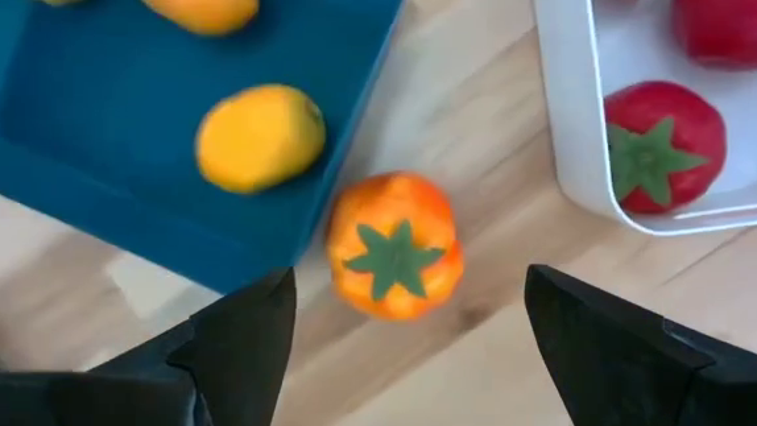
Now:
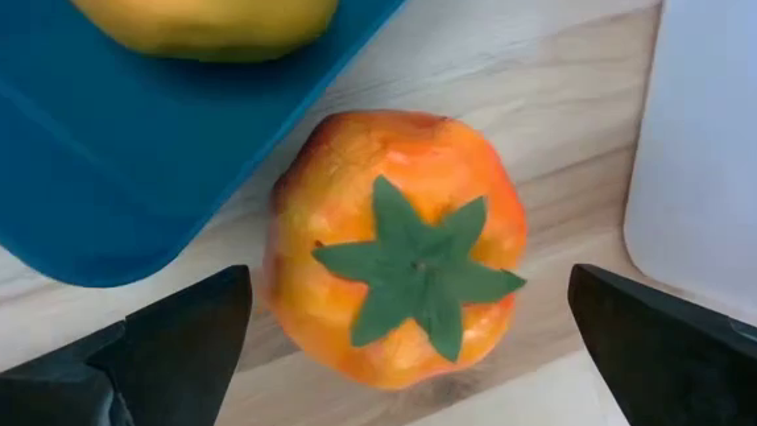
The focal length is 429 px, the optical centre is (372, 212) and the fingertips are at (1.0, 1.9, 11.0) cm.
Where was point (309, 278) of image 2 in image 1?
[346, 277]
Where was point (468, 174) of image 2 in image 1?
[403, 205]
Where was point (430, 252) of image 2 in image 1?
[396, 250]
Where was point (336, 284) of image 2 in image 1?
[358, 276]
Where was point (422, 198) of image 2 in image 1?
[381, 226]
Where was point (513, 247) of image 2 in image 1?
[436, 235]
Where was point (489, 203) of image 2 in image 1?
[415, 218]
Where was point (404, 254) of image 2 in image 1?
[384, 254]
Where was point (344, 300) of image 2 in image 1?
[364, 282]
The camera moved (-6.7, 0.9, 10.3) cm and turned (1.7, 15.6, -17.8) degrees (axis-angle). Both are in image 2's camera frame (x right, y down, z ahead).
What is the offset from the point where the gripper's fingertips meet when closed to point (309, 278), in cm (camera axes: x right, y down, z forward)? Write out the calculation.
In image 1: (346, 277)
Lens distortion: small
With the camera's turn undone = (346, 277) rotated by (-1.7, -15.6, 17.8) degrees = (203, 264)
Parallax in x = 203 - 309 = -106 px
Pixels from centre = 203 - 372 = -169 px
Depth = (focal length × move right - pixels from centre × move ahead) / parallax = (429 × (-6.7) - (-169) × 10.3) / (-106) = (-2874.3 - (-1740.7)) / (-106) = -1133.6 / (-106) = 10.7 cm
Right of the camera = (x - centre x) × depth / focal length = (309 - 372) × 10.7 / 429 = -1.6 cm
Down from the camera = (y - centre y) × depth / focal length = (278 - 212) × 10.7 / 429 = 1.6 cm
From the fingertips = (right, down, depth) - fingertips = (-1.6, 1.6, 10.7) - (1.0, 1.9, 11.0) = (-2.6, -0.3, -0.3) cm
Between the fingers? maybe
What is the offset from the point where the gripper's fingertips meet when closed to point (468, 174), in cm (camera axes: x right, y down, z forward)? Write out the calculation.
In image 1: (403, 205)
Lens distortion: small
With the camera's turn undone = (403, 205) rotated by (-1.7, -15.6, 17.8) degrees = (286, 209)
Parallax in x = 286 - 468 = -182 px
Pixels from centre = 286 - 372 = -86 px
Depth = (focal length × move right - pixels from centre × move ahead) / parallax = (429 × (-6.7) - (-86) × 10.3) / (-182) = (-2874.3 - (-885.8)) / (-182) = -1988.5 / (-182) = 10.9 cm
Right of the camera = (x - centre x) × depth / focal length = (468 - 372) × 10.9 / 429 = 2.4 cm
Down from the camera = (y - centre y) × depth / focal length = (174 - 212) × 10.9 / 429 = -1.0 cm
From the fingertips = (right, down, depth) - fingertips = (2.4, -1.0, 10.9) - (1.0, 1.9, 11.0) = (1.4, -2.9, -0.1) cm
Between the fingers? no
